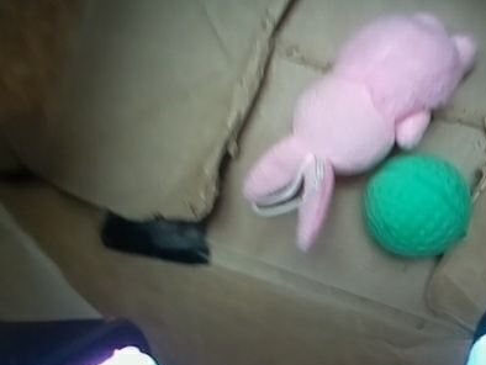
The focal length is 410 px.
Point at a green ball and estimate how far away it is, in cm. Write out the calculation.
Pixel: (417, 206)
Endpoints: (363, 206), (471, 206)
Size in the image = 471 − 363 = 108 px
True size ≈ 3.8 cm
Distance = focal length × true size ÷ size in the image = 410 × 3.8 ÷ 108 = 14.4 cm
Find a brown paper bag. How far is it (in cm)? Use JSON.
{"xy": [143, 61], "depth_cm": 17.8}
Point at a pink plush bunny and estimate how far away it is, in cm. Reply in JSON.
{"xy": [359, 112], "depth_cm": 13.7}
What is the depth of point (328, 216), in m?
0.175
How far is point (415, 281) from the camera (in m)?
0.174
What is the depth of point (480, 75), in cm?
16.6
